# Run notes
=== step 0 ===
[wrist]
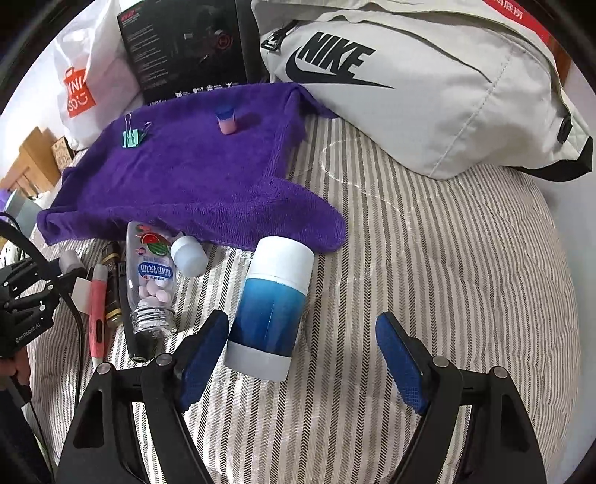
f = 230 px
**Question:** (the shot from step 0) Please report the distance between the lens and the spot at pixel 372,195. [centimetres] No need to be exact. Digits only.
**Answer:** 18

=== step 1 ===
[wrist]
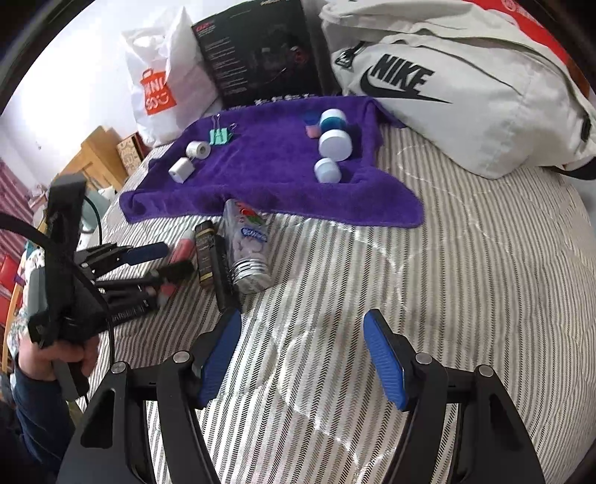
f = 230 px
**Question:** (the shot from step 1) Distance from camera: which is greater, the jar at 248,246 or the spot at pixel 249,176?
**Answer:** spot at pixel 249,176

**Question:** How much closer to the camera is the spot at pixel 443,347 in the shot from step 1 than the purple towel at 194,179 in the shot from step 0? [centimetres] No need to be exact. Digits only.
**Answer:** 6

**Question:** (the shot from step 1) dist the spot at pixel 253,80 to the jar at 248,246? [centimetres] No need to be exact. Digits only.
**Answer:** 35

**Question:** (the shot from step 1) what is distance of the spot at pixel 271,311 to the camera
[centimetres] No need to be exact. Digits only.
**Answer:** 17

